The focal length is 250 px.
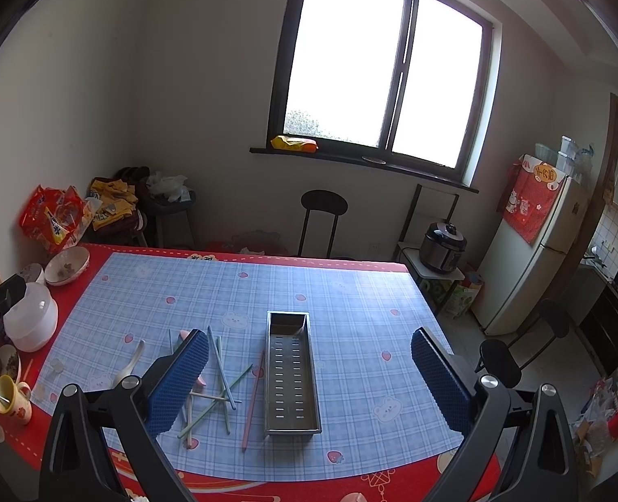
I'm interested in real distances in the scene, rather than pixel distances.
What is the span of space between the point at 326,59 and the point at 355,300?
130.7 cm

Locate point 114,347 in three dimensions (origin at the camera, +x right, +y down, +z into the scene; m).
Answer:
(-0.451, 0.219, 0.414)

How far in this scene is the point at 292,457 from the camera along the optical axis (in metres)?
0.319

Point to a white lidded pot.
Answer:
(30, 317)

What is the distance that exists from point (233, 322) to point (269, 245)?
3.182 feet

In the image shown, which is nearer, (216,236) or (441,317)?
(216,236)

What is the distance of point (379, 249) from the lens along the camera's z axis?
5.636 ft

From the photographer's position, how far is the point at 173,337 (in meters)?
0.487

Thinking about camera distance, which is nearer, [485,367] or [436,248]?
[485,367]

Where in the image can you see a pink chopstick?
[253, 400]

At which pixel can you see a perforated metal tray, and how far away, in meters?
(292, 374), 0.469 meters

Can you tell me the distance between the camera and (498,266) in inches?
59.27

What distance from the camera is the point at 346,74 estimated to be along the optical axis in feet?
3.859

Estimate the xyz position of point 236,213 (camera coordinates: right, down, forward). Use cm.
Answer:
(-43.4, -22.5, 144.5)

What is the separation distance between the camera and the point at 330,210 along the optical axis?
1309 millimetres

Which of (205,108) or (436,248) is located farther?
(436,248)

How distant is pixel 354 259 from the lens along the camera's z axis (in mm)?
1738

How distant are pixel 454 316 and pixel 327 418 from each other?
1730mm

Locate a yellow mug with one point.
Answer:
(11,398)

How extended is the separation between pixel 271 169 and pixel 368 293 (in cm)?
93.2

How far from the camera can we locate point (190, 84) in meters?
1.014
